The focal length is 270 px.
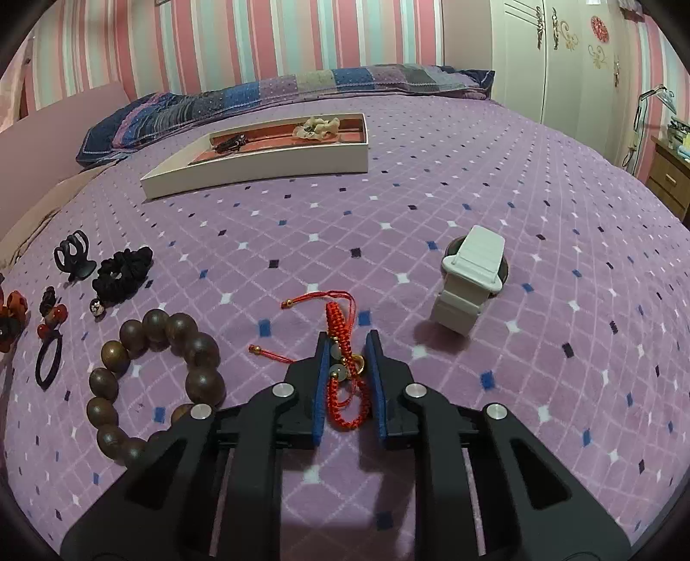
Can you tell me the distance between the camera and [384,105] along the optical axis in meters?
0.75

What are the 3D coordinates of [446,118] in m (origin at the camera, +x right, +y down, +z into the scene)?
(0.250, -0.382, 0.539)

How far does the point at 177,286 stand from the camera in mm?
163

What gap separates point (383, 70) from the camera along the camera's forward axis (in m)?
0.96

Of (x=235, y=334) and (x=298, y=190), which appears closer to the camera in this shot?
(x=235, y=334)

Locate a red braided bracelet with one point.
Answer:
[341,328]

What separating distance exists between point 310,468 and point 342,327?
0.208 feet

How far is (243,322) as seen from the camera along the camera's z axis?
13.7 centimetres

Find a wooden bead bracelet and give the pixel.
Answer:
(151, 380)

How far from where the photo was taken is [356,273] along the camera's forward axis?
0.16 meters

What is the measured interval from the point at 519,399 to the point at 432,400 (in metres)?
0.06

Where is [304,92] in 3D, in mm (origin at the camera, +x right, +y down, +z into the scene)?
(-169, -768, 923)

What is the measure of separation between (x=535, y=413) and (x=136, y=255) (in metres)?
0.29

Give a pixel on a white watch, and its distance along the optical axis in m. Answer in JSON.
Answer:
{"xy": [470, 280], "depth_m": 0.101}

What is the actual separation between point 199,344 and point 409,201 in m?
0.20

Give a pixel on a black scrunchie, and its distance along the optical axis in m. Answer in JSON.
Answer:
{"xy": [123, 271], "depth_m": 0.155}

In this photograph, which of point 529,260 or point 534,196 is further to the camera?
point 534,196

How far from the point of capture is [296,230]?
0.20m

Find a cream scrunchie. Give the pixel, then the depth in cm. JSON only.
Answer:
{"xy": [315, 127], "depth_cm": 42.5}

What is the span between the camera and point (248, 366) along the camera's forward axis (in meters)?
0.12

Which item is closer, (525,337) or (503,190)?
(525,337)

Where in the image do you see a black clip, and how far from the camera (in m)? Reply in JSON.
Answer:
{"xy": [231, 142], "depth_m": 0.459}

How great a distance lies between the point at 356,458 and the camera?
8.6 cm
